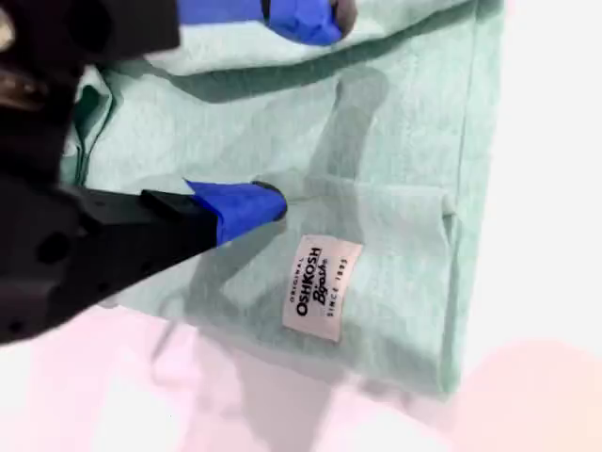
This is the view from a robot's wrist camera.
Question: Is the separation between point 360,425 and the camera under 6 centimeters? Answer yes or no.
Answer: No.

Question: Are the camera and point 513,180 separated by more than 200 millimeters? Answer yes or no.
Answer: No.

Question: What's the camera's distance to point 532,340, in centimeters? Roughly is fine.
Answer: 9 centimeters.

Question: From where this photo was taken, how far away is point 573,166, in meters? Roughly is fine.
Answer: 0.09 meters.

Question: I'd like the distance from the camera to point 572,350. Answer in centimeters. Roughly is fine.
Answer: 9 centimeters.

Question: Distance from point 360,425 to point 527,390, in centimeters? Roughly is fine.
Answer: 5 centimeters.

